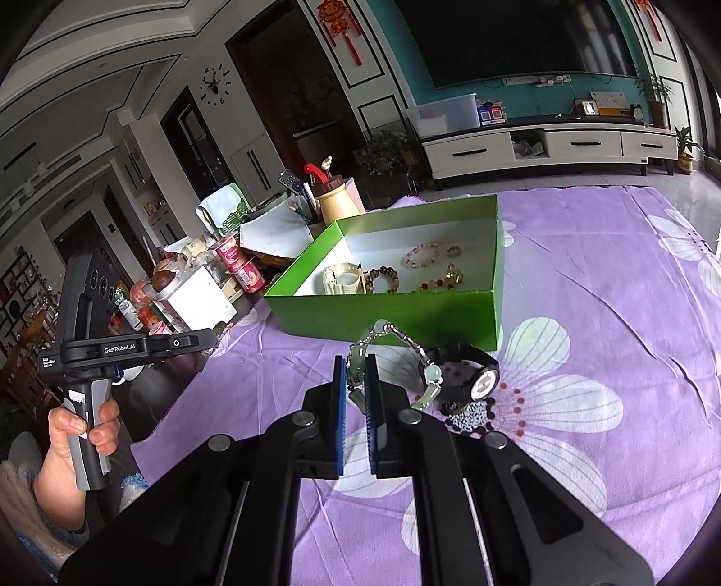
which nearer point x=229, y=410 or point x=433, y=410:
point x=433, y=410
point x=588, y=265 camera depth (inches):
9.8
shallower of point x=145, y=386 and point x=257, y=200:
point x=145, y=386
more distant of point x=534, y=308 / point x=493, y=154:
point x=493, y=154
